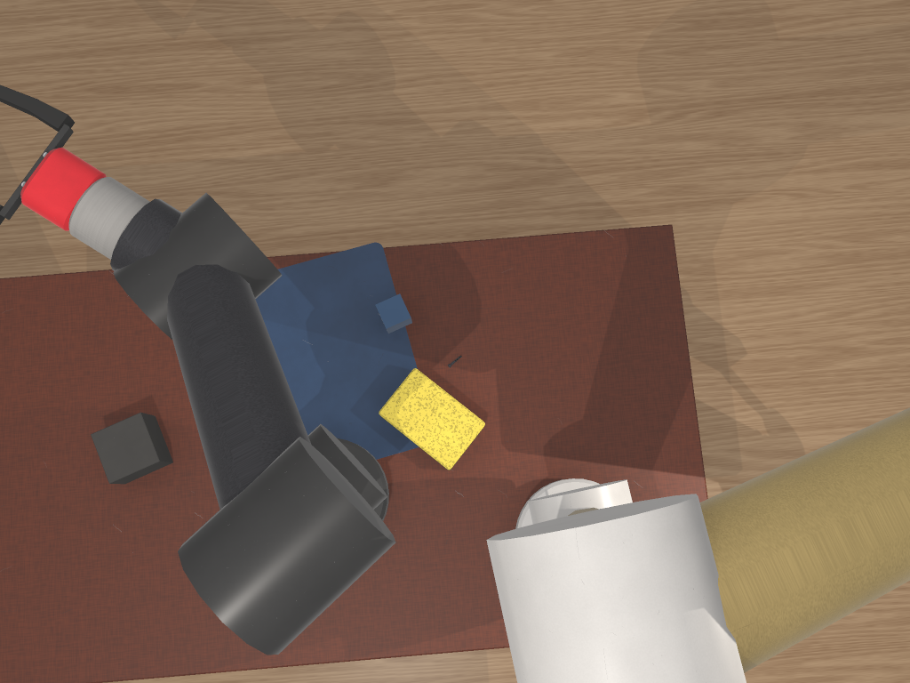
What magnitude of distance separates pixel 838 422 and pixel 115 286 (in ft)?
4.426

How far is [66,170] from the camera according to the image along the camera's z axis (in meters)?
0.805

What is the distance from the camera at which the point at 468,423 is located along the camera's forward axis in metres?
1.041

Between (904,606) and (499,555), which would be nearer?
(499,555)

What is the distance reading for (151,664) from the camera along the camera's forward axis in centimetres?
102.2

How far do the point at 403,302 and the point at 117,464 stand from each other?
0.388 metres

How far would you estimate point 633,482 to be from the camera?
1.058 meters

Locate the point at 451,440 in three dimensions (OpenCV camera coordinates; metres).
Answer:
(-0.005, 0.119, 1.037)

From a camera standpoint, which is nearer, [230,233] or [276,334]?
[230,233]

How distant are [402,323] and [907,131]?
1.317 meters

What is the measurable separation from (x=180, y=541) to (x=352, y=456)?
0.270m

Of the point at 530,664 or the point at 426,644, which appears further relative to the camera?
the point at 426,644

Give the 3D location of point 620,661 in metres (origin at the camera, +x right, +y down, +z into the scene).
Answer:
(0.072, 0.139, 0.374)

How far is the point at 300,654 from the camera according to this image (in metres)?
1.024

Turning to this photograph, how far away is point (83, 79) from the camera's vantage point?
5.972 feet

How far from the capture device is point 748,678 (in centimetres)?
161.3

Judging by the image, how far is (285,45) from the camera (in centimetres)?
183.3
